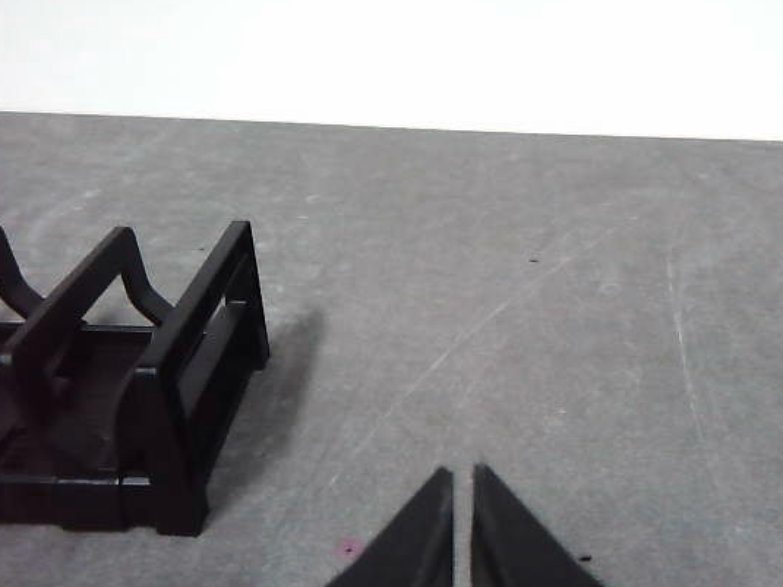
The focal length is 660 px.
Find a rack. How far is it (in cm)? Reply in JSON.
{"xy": [144, 404], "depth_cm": 21.9}
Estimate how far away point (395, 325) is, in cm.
38.0
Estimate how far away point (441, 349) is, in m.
0.363
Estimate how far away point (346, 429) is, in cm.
30.6
